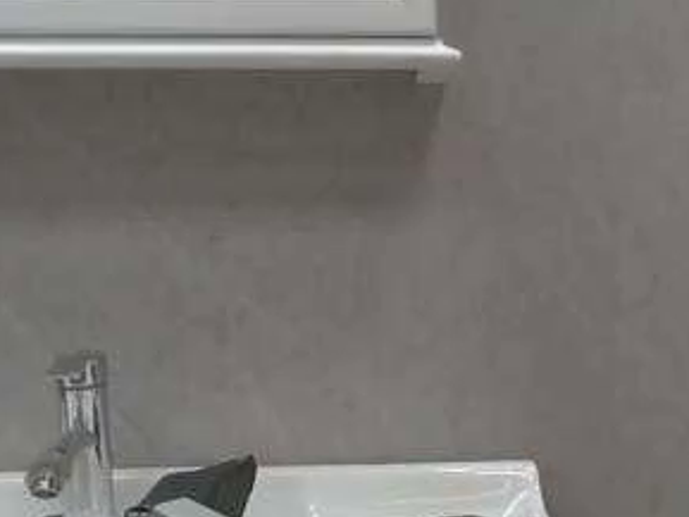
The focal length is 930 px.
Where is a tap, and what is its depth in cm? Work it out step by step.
Location: (87, 439)
Endpoints: (70, 356), (70, 484)
Size in pixels = 484 − 356 = 128 px
Real size ≈ 11.2 cm
Depth = focal length × real size / size in pixels = 930 × 11.2 / 128 = 81.4 cm
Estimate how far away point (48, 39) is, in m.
0.74
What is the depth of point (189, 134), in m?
0.86
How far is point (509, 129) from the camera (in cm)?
88.3
